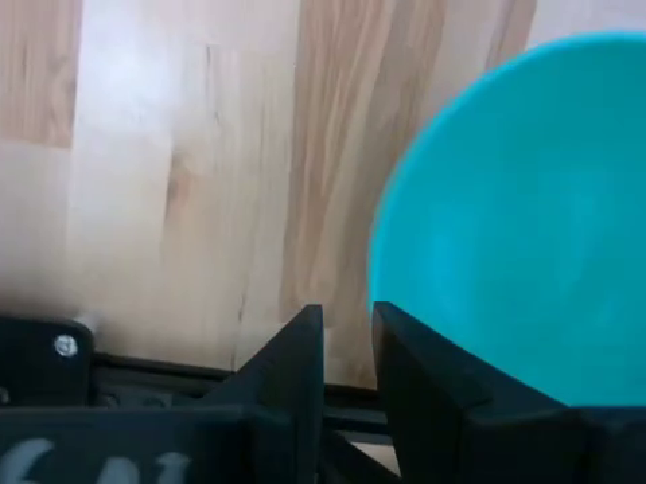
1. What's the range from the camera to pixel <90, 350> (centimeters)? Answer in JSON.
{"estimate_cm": 18.7}
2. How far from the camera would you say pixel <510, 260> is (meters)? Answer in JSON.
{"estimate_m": 0.210}
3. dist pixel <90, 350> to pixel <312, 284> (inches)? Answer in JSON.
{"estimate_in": 4.2}
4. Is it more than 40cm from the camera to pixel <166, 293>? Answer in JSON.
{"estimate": false}
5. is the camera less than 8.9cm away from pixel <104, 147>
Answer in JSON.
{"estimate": false}
